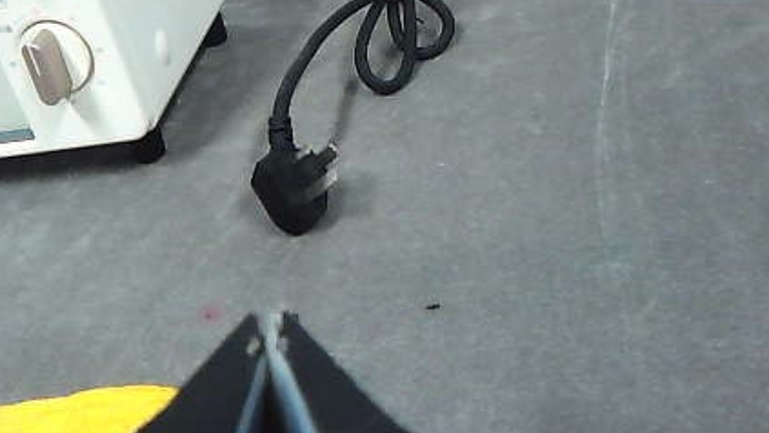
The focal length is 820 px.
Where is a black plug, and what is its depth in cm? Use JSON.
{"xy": [293, 179], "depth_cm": 34.7}
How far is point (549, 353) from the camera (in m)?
0.270
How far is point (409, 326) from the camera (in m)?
0.296
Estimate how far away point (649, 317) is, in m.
0.272
